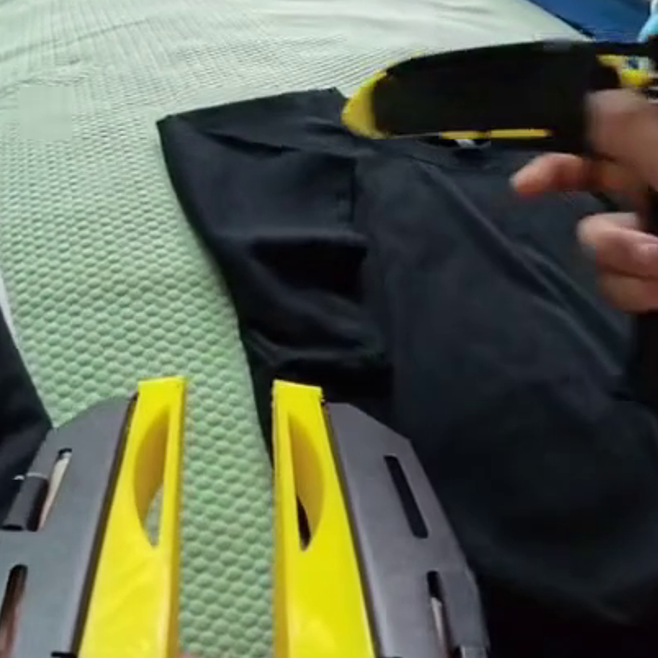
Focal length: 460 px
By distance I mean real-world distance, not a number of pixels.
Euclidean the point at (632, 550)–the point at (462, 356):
17.2cm
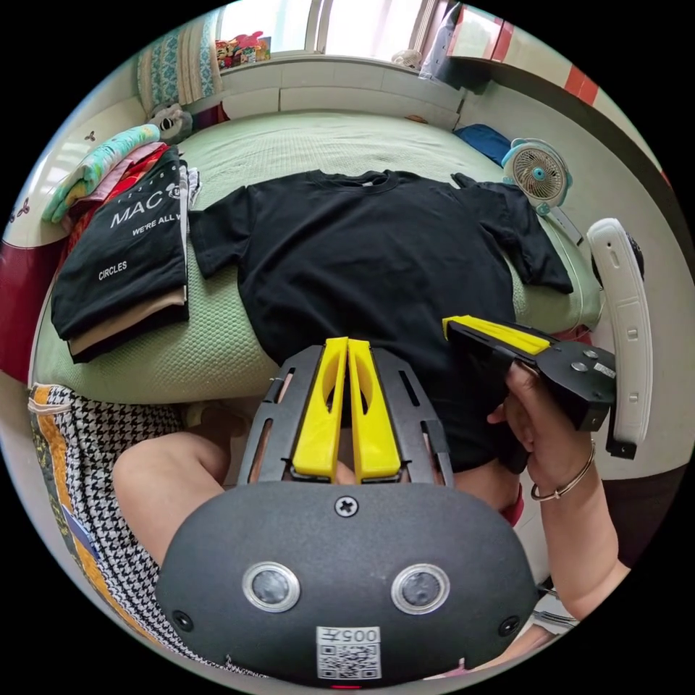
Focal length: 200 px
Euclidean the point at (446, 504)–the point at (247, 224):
46.4cm
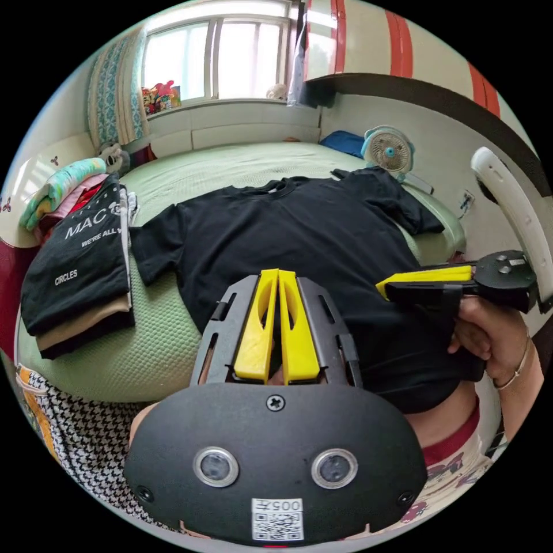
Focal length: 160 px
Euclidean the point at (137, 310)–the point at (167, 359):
10.9cm
